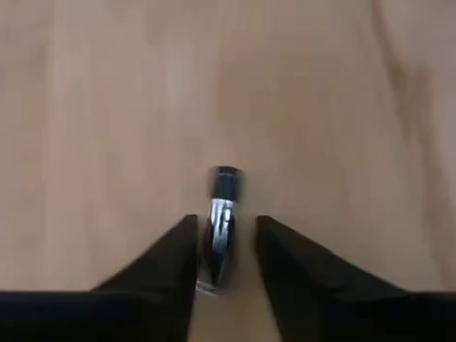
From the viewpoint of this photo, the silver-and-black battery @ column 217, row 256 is 10 cm away.
